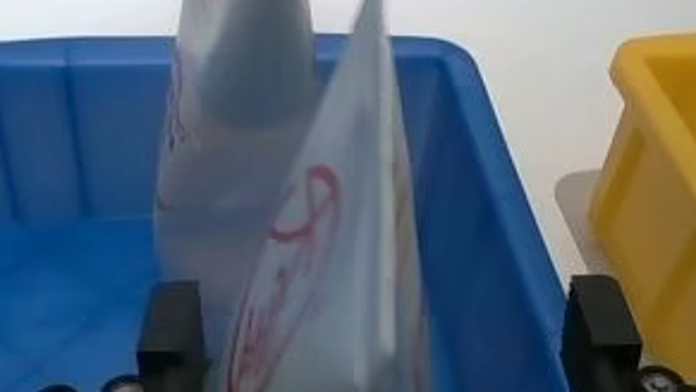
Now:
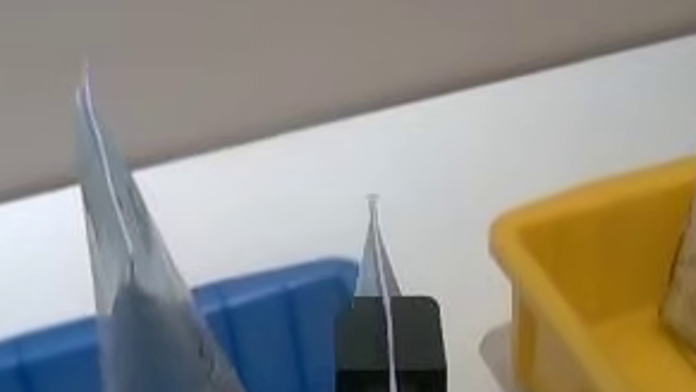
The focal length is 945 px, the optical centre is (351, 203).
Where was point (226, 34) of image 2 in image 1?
out of view
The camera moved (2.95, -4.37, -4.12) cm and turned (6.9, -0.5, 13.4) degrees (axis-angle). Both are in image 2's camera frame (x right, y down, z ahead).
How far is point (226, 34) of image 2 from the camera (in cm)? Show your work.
Same point in image 1: out of view, so can't triangulate
Depth by eye ~ 50.0 cm
